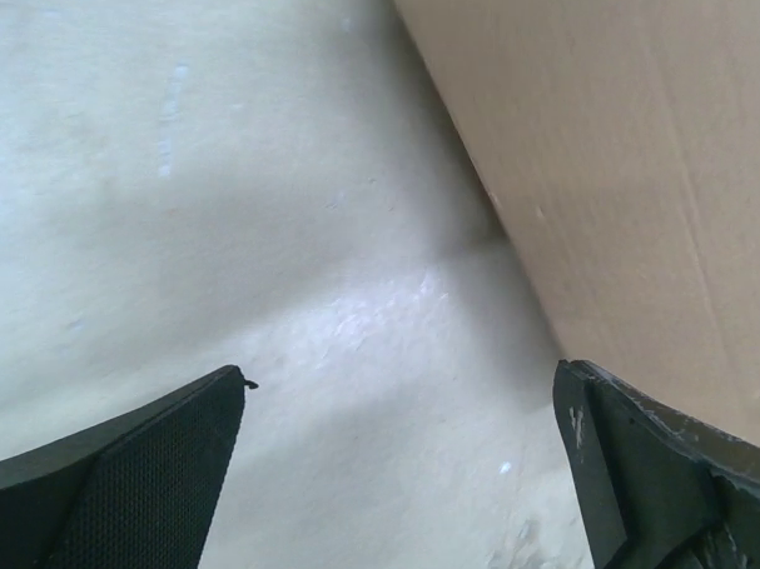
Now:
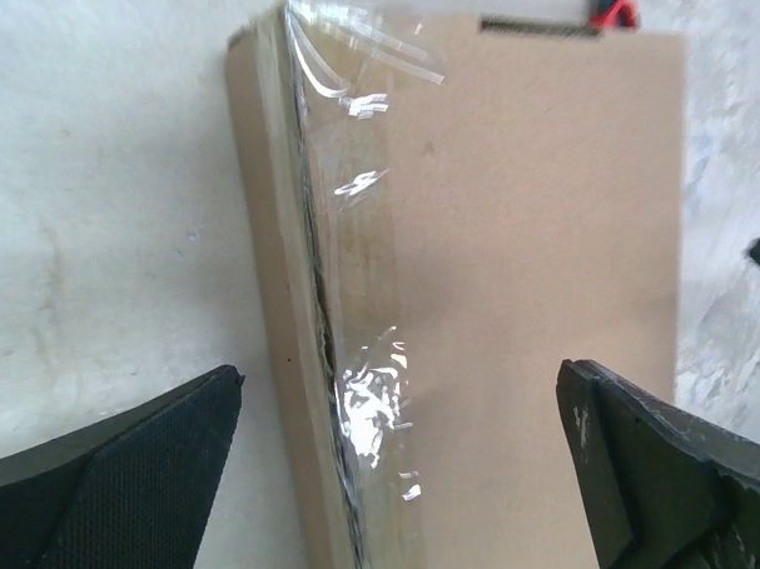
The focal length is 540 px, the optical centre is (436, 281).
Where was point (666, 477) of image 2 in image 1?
on the gripper
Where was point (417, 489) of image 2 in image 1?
out of view
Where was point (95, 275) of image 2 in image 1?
out of view
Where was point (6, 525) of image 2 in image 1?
on the gripper
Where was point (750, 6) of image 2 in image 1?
out of view
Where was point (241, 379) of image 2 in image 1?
on the gripper
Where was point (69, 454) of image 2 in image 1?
on the gripper
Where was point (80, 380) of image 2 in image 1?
out of view
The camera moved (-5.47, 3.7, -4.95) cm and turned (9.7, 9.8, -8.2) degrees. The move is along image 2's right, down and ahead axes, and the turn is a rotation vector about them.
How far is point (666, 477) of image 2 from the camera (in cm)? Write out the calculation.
In image 1: it moves with the camera, so can't triangulate
Depth ~ 9.4 cm
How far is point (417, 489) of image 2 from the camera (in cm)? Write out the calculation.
In image 1: out of view, so can't triangulate
Depth ~ 17.6 cm
